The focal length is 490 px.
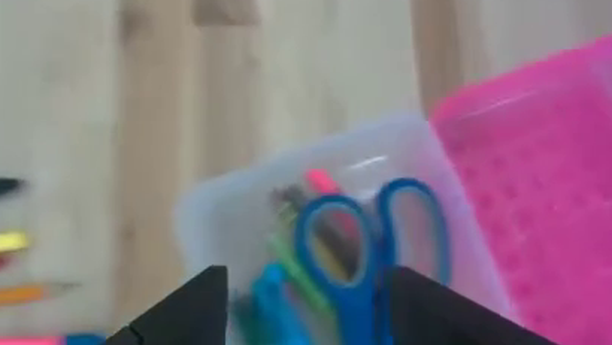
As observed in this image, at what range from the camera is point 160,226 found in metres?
0.253

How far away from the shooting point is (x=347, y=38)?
0.294 m

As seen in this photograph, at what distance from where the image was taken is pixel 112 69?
272 millimetres

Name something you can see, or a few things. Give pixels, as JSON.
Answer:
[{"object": "clear supply box", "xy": [232, 200]}]

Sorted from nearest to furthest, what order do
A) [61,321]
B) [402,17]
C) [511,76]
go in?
[61,321], [511,76], [402,17]

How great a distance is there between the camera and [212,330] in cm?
8.4

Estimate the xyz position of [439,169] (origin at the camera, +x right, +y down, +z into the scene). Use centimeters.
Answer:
(6.7, -0.1, 25.3)

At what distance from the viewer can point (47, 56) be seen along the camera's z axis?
27.0 centimetres

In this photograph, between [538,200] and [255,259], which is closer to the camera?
[255,259]

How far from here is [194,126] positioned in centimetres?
27.0

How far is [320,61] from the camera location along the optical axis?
28.8cm

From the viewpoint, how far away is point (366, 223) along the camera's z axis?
242 millimetres

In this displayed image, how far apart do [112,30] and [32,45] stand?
47 mm

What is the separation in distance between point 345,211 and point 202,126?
0.307 feet

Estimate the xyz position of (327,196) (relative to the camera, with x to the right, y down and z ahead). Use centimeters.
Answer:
(1.0, 1.2, 24.3)

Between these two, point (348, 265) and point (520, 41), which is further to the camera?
point (520, 41)

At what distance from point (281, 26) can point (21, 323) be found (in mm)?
217

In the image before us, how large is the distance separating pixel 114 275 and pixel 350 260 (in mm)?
123
